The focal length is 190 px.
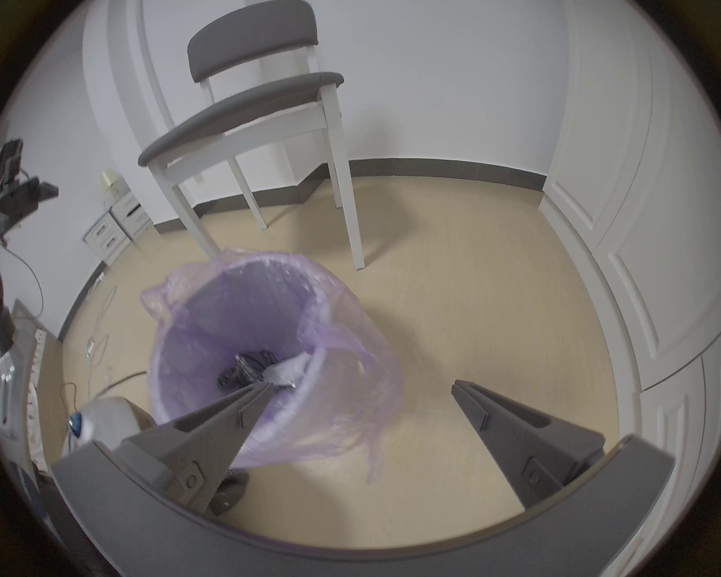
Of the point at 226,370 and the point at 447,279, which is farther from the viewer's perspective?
the point at 447,279

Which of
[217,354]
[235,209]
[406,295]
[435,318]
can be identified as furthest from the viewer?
[235,209]

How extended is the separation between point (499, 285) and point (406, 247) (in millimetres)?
280

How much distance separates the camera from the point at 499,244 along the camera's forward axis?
20.73 inches

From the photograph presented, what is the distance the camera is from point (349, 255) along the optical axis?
22.46 inches

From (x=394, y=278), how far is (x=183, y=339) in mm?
448

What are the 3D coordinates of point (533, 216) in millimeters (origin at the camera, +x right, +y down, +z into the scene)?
(714, -295, 603)

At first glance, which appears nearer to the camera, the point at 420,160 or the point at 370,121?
the point at 370,121

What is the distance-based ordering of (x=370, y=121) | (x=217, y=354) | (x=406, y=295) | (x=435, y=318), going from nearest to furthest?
(x=217, y=354) → (x=435, y=318) → (x=406, y=295) → (x=370, y=121)

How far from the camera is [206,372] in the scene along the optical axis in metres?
0.22

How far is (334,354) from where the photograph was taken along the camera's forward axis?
0.496ft

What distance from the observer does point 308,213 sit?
0.77 m

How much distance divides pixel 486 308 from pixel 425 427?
29.3 cm

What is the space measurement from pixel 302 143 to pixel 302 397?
983 mm

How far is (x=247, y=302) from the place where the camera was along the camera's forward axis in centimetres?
25.6

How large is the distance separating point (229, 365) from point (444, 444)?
1.228 feet

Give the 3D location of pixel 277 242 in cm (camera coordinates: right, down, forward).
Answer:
(-30.2, -17.0, 67.0)

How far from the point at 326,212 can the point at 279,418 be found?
29.85 inches

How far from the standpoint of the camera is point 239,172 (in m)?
0.55

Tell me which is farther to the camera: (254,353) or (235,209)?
(235,209)

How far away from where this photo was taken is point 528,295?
406mm

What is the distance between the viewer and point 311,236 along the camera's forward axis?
0.66 m

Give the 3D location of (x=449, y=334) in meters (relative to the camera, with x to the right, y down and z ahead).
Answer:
(0.189, 0.097, 0.383)
